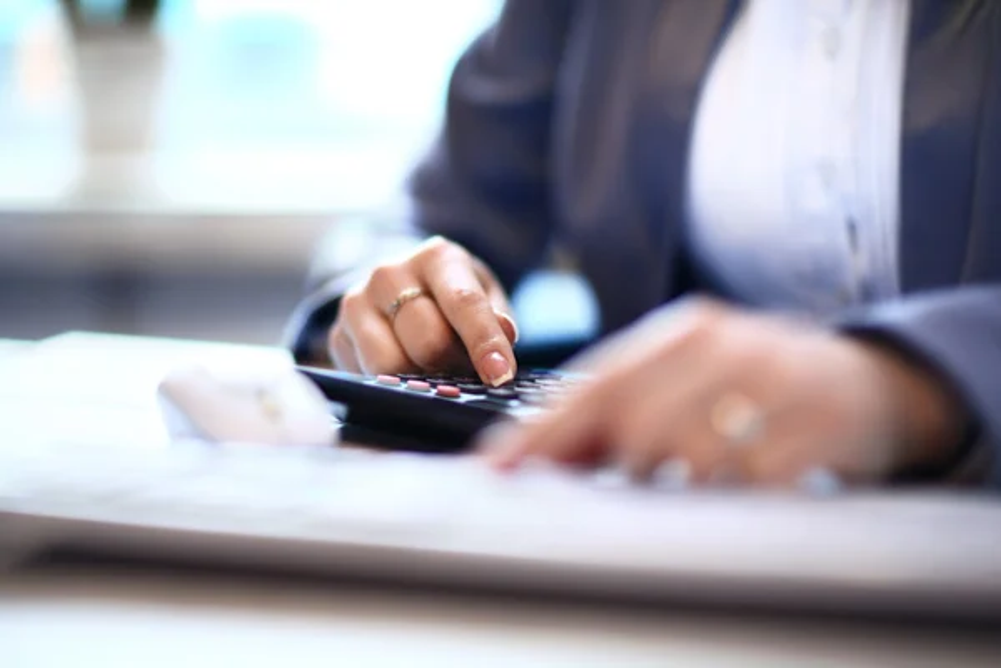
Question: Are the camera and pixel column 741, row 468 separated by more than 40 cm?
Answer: yes

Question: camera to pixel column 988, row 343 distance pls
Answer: 61.3 cm

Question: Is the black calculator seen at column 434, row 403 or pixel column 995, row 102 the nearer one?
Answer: the black calculator seen at column 434, row 403

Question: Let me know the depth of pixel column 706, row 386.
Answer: 59.2 cm

